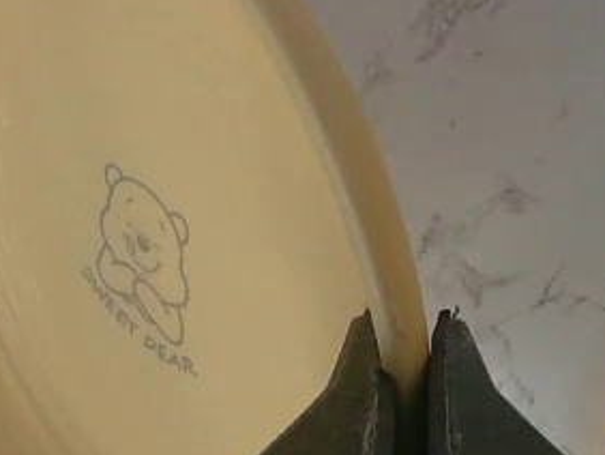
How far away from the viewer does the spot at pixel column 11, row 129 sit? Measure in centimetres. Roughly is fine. Around 21 centimetres
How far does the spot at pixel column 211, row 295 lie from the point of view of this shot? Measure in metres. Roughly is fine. Around 0.18 metres
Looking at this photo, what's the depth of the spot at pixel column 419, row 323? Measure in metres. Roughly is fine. Around 0.13 metres
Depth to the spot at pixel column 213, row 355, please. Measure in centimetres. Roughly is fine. Around 19 centimetres
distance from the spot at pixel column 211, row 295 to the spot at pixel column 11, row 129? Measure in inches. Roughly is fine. Around 3 inches
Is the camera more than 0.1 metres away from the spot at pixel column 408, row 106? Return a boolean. True
